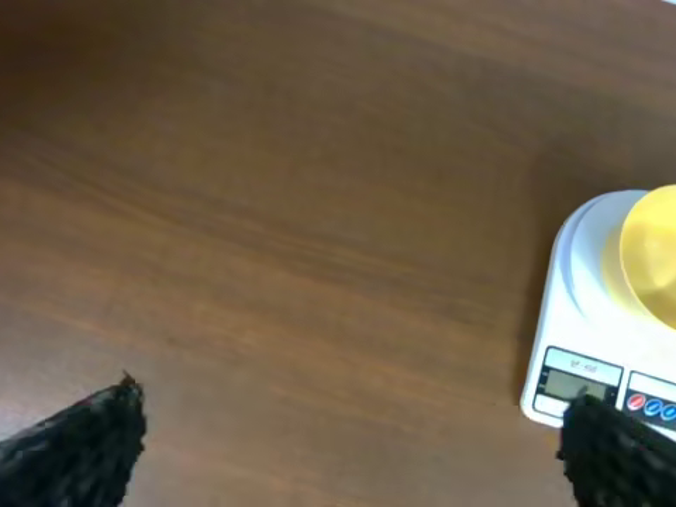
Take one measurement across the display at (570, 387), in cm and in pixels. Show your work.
True size ≈ 4.9 cm
Edge pixels: (547, 381), (602, 397)
Size in pixels = √((602 - 547)² + (397 - 381)²) = 57 px
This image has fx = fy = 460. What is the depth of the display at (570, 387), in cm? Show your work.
Depth = focal length × true size / size in pixels = 460 × 4.9 / 57 = 39.5 cm
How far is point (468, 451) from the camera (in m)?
0.374
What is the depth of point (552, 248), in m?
0.416
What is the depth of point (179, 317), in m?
0.383
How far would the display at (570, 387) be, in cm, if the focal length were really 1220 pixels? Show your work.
Depth = focal length × true size / size in pixels = 1220 × 4.9 / 57 = 104.9 cm
